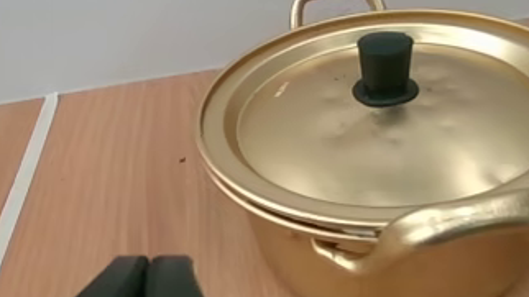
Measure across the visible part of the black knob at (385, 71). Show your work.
Physical span: about 3.2 cm
Opposite edges: (385, 31), (385, 107)
Span in pixels = 107 - 31 = 76 px
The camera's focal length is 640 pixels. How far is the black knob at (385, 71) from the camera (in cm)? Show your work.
Depth = focal length * physical span / span in pixels = 640 * 3.2 / 76 = 26.9 cm
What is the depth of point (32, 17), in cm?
46.9
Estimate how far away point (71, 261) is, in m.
0.34
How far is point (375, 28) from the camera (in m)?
0.33
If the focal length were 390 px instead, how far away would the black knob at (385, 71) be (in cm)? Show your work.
Depth = focal length * physical span / span in pixels = 390 * 3.2 / 76 = 16.4 cm
